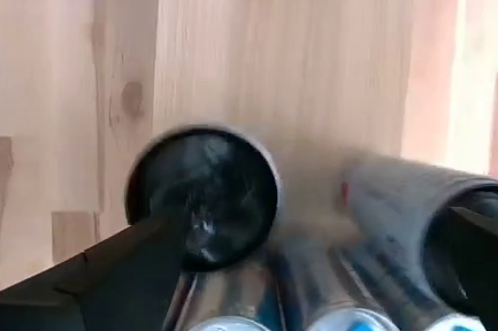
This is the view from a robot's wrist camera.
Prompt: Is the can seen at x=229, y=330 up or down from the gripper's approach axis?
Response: Shift down.

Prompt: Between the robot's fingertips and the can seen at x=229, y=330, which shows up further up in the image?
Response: In the image, the robot's fingertips appear further up.

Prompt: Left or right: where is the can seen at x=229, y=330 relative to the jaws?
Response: Easy: left.

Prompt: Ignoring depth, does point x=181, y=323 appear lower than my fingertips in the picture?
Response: Yes.

